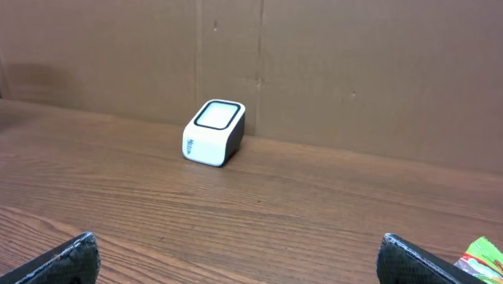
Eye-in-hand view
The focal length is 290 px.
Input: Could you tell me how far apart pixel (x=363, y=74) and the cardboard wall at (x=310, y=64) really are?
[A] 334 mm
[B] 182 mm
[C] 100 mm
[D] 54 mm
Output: [C]
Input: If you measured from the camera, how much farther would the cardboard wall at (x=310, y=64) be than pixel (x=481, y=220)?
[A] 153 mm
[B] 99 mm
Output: [A]
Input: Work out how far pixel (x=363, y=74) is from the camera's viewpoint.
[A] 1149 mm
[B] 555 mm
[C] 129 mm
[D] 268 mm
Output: [B]
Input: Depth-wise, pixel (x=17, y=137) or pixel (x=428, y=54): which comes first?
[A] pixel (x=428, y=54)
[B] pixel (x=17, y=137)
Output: [A]
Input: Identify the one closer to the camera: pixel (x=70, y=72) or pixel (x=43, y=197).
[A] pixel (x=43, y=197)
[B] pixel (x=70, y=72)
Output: [A]
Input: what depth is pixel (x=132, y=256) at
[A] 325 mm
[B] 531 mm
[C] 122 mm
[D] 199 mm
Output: [A]
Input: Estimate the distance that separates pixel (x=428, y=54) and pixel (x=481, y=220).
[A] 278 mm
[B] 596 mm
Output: [A]
